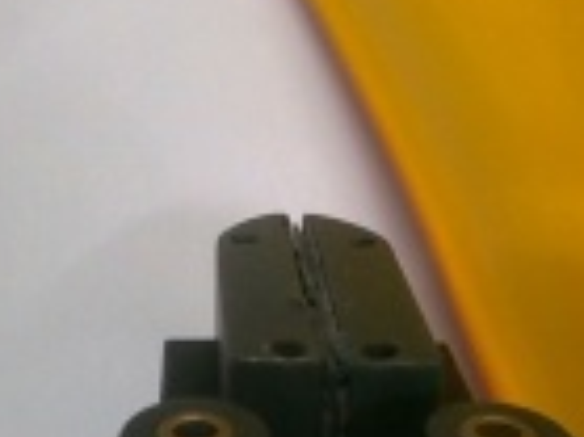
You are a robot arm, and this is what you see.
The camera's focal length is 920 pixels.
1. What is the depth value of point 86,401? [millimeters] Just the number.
114
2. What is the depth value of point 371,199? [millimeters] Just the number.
133
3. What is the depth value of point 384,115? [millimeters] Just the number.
146
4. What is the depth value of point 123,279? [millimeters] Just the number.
124
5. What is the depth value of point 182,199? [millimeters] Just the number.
133
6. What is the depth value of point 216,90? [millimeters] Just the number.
144
